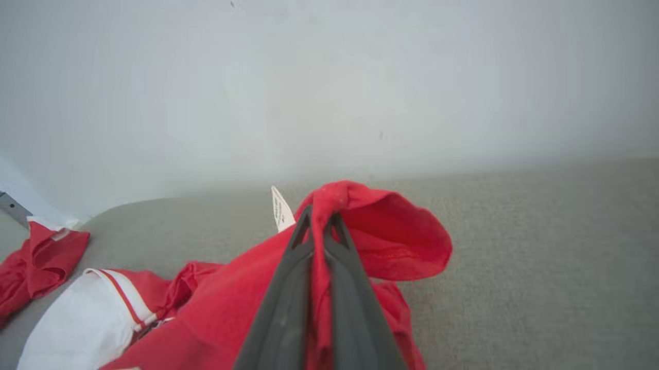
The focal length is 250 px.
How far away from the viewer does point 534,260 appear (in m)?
0.208

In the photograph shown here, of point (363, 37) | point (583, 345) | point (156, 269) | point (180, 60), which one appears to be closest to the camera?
point (583, 345)

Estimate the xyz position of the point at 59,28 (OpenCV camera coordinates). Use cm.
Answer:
(-41.6, -23.8, 35.8)

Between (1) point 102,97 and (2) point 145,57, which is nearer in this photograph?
(2) point 145,57

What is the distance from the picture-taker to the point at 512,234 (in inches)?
9.22

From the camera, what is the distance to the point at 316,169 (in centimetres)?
46.4

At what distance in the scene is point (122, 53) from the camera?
372 mm

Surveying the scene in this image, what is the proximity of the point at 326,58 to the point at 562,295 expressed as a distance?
1.163 ft

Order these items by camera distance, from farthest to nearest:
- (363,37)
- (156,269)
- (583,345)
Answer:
(363,37)
(156,269)
(583,345)

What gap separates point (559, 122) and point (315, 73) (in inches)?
14.34

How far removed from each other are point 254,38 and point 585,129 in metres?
0.499

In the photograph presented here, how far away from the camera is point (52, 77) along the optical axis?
40.8cm

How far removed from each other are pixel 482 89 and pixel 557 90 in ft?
0.329

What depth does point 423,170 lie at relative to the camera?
0.440m

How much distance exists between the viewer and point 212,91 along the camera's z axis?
39.4 cm

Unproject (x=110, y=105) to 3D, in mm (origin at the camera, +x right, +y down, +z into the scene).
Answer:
(-384, -137, 428)

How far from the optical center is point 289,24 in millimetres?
328

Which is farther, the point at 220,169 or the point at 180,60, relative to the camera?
the point at 220,169

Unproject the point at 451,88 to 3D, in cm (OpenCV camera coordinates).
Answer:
(17.2, -13.3, 35.3)

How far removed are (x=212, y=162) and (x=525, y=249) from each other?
486 mm

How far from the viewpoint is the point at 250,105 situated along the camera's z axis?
402 mm

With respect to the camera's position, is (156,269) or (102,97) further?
(102,97)

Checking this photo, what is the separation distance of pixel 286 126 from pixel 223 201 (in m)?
0.157
